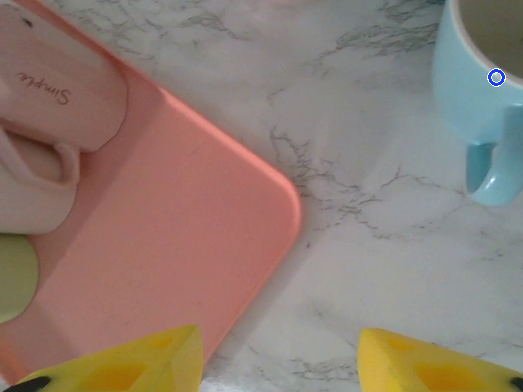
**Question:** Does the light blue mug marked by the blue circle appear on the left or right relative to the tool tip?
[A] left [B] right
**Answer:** B

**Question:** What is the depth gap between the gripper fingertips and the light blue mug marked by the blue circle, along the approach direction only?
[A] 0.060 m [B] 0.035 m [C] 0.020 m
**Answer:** A

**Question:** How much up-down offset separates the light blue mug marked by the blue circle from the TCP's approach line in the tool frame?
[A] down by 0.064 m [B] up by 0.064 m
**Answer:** B

